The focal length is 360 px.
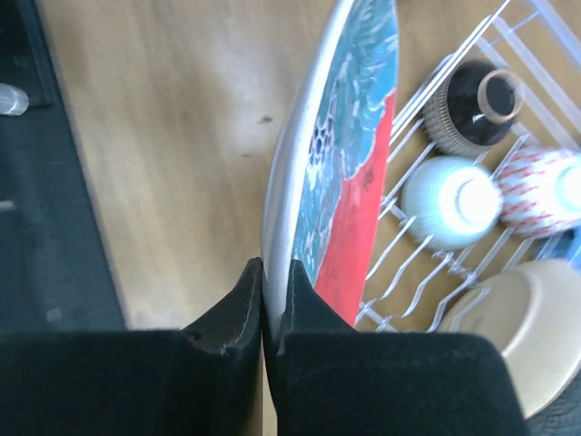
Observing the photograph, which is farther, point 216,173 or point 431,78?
point 431,78

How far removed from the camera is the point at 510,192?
42.0 centimetres

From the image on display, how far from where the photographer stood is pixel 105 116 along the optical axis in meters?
0.36

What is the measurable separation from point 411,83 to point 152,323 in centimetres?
40.9

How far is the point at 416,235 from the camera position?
1.353ft

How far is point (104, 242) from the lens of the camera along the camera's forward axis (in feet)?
1.21

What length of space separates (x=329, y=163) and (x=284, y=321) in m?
0.08

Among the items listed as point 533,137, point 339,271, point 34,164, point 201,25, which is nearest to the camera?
point 339,271

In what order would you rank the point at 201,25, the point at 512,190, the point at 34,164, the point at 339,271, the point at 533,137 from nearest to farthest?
the point at 339,271 < the point at 34,164 < the point at 201,25 < the point at 512,190 < the point at 533,137

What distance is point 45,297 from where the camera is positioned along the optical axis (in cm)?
35.7

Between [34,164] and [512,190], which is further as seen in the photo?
[512,190]

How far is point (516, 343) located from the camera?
28.1cm

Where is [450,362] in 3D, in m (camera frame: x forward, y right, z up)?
(0.031, 0.014, -0.013)

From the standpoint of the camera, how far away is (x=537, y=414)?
0.26 metres

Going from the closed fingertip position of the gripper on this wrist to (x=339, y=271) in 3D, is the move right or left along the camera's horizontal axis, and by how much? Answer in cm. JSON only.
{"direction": "right", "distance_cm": 3.2}

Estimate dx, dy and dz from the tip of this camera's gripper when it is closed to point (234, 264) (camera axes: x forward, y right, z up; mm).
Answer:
(248, -59, -30)

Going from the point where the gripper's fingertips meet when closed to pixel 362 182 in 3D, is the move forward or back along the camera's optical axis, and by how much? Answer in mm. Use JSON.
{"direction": "forward", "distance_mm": 51}

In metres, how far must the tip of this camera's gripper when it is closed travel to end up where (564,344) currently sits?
0.24

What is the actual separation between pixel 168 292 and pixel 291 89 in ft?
0.86

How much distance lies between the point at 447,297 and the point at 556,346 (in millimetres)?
192

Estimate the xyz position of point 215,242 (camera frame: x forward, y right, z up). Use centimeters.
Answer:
(39.1, -8.5, -2.4)

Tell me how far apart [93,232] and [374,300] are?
32.3 cm

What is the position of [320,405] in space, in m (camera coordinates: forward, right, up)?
(0.029, 0.002, -0.015)

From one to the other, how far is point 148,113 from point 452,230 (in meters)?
0.35

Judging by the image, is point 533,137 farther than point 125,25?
Yes

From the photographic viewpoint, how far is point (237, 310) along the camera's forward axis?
90 mm

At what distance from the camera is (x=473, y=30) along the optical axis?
44.6cm
